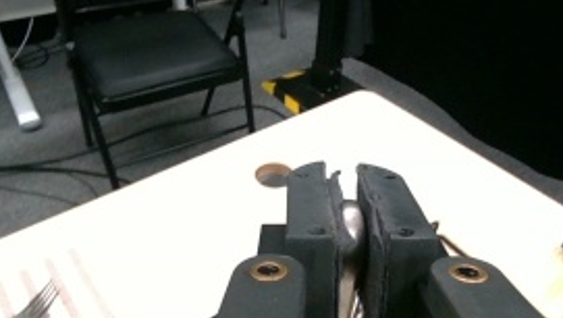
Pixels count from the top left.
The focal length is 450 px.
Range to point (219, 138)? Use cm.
Roughly 166.5cm.
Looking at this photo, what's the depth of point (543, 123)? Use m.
Roughly 1.301m.
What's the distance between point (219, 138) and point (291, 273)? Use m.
Roughly 1.613m.
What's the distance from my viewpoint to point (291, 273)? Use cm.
Roughly 7.1cm.
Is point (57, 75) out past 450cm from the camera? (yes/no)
No.
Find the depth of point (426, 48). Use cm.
Roughly 156.9cm.
